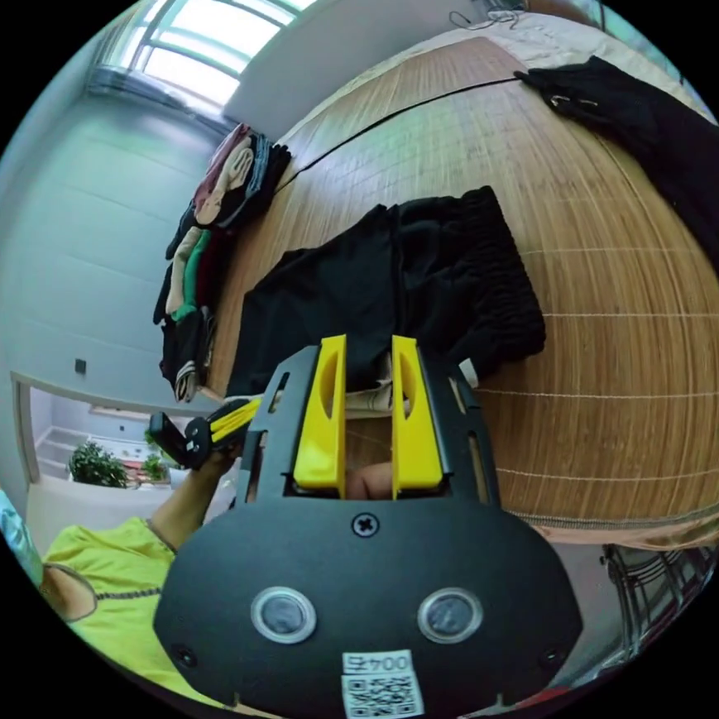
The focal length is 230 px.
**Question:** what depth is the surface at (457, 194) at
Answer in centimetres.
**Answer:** About 23.7 centimetres

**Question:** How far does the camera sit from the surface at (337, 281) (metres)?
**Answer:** About 0.328 metres

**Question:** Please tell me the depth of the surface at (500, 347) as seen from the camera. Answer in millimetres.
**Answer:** About 142 millimetres

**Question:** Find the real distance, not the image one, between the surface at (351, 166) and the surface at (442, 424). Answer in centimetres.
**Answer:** About 57.3 centimetres

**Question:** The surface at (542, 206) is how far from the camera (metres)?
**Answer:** About 0.165 metres

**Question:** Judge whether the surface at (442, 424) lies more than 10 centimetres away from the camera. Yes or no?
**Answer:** No

